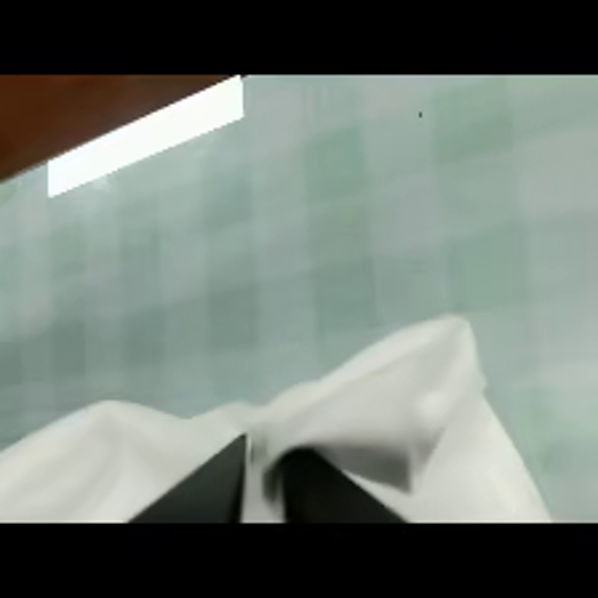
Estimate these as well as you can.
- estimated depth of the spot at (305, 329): 0.358 m.
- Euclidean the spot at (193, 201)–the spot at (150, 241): 0.044 m.
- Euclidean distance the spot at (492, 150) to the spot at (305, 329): 0.137 m.
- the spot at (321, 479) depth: 0.156 m.
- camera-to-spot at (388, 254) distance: 0.334 m.
